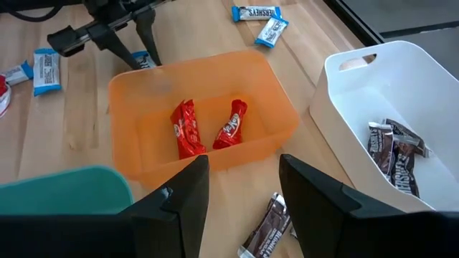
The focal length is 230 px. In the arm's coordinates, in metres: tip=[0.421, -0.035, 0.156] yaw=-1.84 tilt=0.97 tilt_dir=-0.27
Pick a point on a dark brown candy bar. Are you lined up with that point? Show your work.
Dark brown candy bar: at (257, 248)
Spot straight below the gripper: (238, 233)
Offset right in the image ≈ 0.017 m
Offset up in the image ≈ -0.015 m
Image right, in the arm's axes = (cos(yaw), sin(yaw)) = (cos(-1.84), sin(-1.84)) = (-0.266, -0.964)
Image up, in the arm's axes = (-sin(yaw), cos(yaw)) = (0.964, -0.266)
Move = offset right * image right + offset up * image up = 0.017 * (-0.266, -0.964) + (-0.015) * (0.964, -0.266) = (-0.019, -0.012) m
New position = tip + move = (0.421, -0.035) + (-0.019, -0.012) = (0.402, -0.047) m
Distance to move = sqrt((-0.019)^2 + (-0.012)^2) = 0.022 m
Lined up (within 0.02 m)? 0.022 >= 0.02, so no
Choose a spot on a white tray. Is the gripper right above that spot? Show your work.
White tray: at (400, 89)
Spot straight below the gripper: (238, 233)
Offset right in the image ≈ 0.226 m
Offset up in the image ≈ 0.178 m
Image right, in the arm's axes = (cos(yaw), sin(yaw)) = (cos(-1.84), sin(-1.84)) = (-0.266, -0.964)
Image up, in the arm's axes = (-sin(yaw), cos(yaw)) = (0.964, -0.266)
Move = offset right * image right + offset up * image up = 0.226 * (-0.266, -0.964) + 0.178 * (0.964, -0.266) = (0.111, -0.265) m
New position = tip + move = (0.421, -0.035) + (0.111, -0.265) = (0.532, -0.300) m
Distance to move = sqrt(0.111^2 + (-0.265)^2) = 0.287 m
Lined up (within 0.02 m)? 0.287 >= 0.02, so no
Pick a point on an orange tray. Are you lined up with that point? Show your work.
Orange tray: at (217, 79)
Spot straight below the gripper: (238, 233)
Offset right in the image ≈ -0.026 m
Offset up in the image ≈ 0.182 m
Image right, in the arm's axes = (cos(yaw), sin(yaw)) = (cos(-1.84), sin(-1.84)) = (-0.266, -0.964)
Image up, in the arm's axes = (-sin(yaw), cos(yaw)) = (0.964, -0.266)
Move = offset right * image right + offset up * image up = -0.026 * (-0.266, -0.964) + 0.182 * (0.964, -0.266) = (0.182, -0.023) m
New position = tip + move = (0.421, -0.035) + (0.182, -0.023) = (0.603, -0.058) m
Distance to move = sqrt(0.182^2 + (-0.023)^2) = 0.183 m
Lined up (within 0.02 m)? 0.183 >= 0.02, so no
